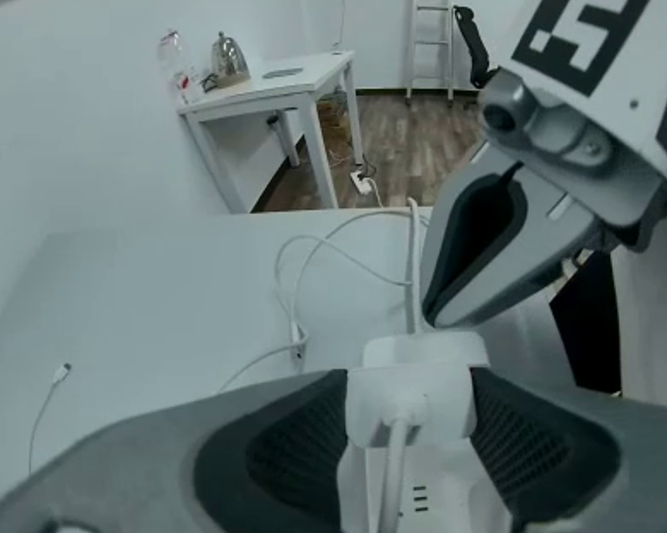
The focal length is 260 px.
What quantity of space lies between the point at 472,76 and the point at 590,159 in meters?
2.85

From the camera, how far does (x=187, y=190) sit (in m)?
1.07

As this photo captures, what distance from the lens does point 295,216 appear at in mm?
348

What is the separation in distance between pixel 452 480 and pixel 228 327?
236 millimetres

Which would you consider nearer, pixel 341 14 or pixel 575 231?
pixel 575 231

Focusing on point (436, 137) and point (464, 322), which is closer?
point (464, 322)

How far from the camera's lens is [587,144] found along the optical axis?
0.206ft

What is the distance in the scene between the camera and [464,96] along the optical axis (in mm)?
2437

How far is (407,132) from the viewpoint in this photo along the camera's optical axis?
1998mm

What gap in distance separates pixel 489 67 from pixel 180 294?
3.09m

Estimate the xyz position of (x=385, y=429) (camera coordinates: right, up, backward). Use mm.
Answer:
(16, -61, -87)

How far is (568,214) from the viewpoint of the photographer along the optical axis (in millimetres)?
77

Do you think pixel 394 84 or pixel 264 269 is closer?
pixel 264 269

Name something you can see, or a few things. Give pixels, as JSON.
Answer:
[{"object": "white cable", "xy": [394, 479]}]

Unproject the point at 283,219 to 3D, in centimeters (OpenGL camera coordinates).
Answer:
(-6.8, 6.2, -34.9)

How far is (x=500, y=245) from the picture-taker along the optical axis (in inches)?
4.16

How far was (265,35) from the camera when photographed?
1.33m

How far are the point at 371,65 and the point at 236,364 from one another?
3318mm
